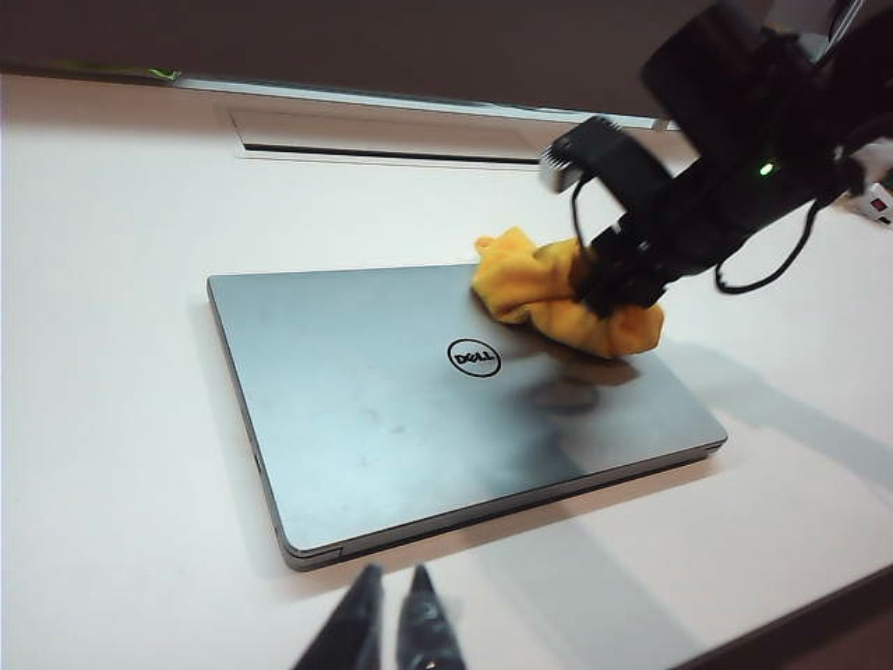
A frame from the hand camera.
the dark oval logo horizontal side vs hand = right
fingertips to the dark oval logo along approach axis (centimeters) = 33
